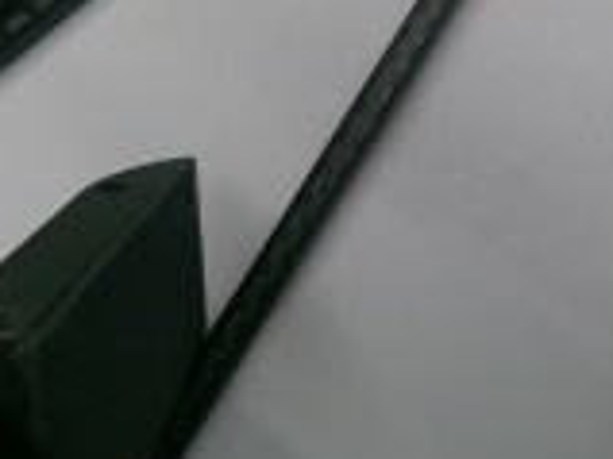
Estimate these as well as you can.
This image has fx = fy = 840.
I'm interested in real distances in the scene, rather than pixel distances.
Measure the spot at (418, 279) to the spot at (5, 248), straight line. About 5 centimetres.
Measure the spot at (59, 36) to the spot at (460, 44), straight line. About 6 centimetres.
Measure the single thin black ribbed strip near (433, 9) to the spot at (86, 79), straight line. About 5 centimetres.
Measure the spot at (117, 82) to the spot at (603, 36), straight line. About 7 centimetres.
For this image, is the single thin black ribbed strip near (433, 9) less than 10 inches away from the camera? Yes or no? Yes.
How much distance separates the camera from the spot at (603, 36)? About 12 centimetres.
